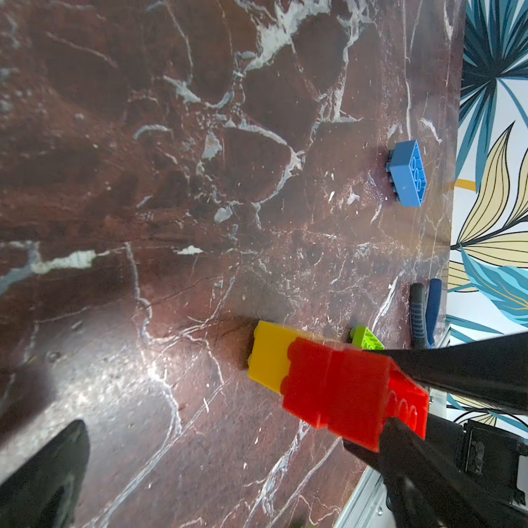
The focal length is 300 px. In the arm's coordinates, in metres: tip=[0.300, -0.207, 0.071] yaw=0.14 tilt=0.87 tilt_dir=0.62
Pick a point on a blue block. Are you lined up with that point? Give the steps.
Blue block: pixel (403, 166)
Going straight down, the gripper lands at: (146, 374)
Gap right in the picture ≈ 0.277 m
Gap up in the picture ≈ 0.118 m
Picture right, in the arm's axes = (cos(yaw), sin(yaw)) = (cos(0.14), sin(0.14)) = (0.990, 0.140)
Picture up, in the arm's axes = (-sin(yaw), cos(yaw)) = (-0.140, 0.990)
Move = gap right × picture right + gap up × picture up = 0.277 × (0.990, 0.140) + 0.118 × (-0.140, 0.990) = (0.258, 0.156) m
Target = tip + move = (0.300, -0.207) + (0.258, 0.156) = (0.558, -0.051) m
Length of the move = √(0.258² + 0.156²) = 0.301 m
Lined up (within 0.02 m)? 0.301 ≥ 0.02, so no
